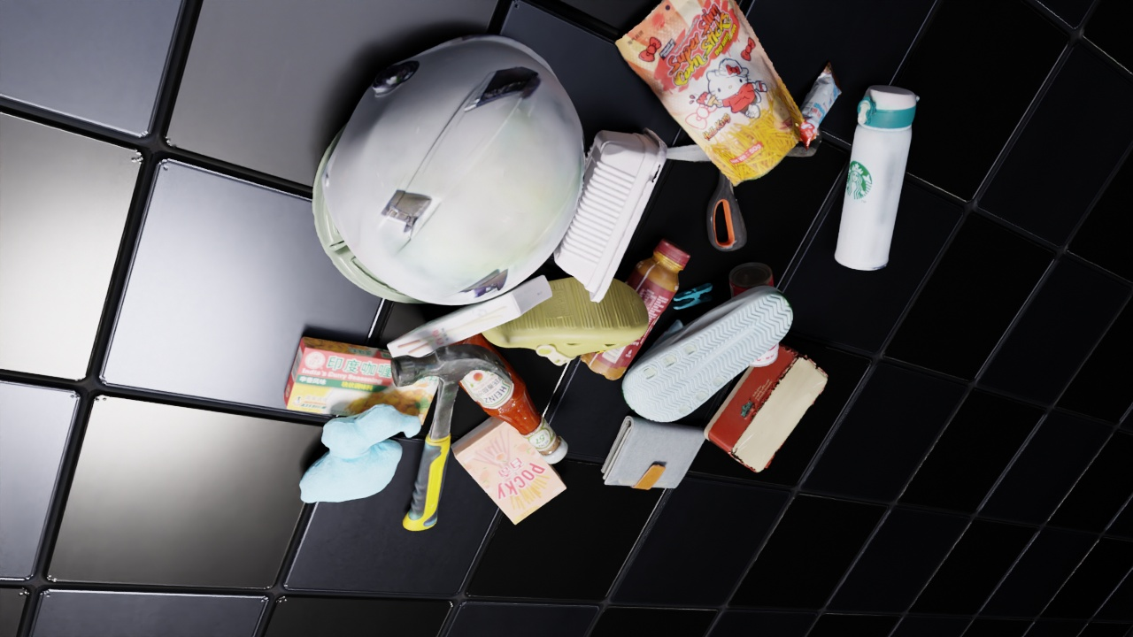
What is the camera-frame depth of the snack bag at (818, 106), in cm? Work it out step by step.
Edge pixels: (829, 63), (806, 149)
True size across the line of sight ≈ 10.3 cm
Size in the image = √((829 - 806)² + (149 - 63)²) = 89 px
Focal length ≈ 810 px
Distance from the camera = focal length × true size / size in the image = 810 × 10.3 / 89 = 93.7 cm
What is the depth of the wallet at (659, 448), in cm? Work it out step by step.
Edge pixels: (608, 454), (697, 454)
True size across the line of sight ≈ 12.2 cm
Size in the image = 697 - 608 = 89 px
Distance from the camera = focal length × true size / size in the image = 810 × 12.2 / 89 = 111.0 cm
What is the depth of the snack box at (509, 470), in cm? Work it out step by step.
Edge pixels: (473, 428), (543, 506)
True size across the line of sight ≈ 13.1 cm
Size in the image = √((543 - 473)² + (506 - 428)²) = 105 px
Distance from the camera = focal length × true size / size in the image = 810 × 13.1 / 105 = 101.1 cm
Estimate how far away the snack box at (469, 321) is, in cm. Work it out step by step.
Edge pixels: (390, 354), (551, 287)
True size across the line of sight ≈ 17.7 cm
Size in the image = √((551 - 390)² + (354 - 287)²) = 174 px
Distance from the camera = focal length × true size / size in the image = 810 × 17.7 / 174 = 82.4 cm
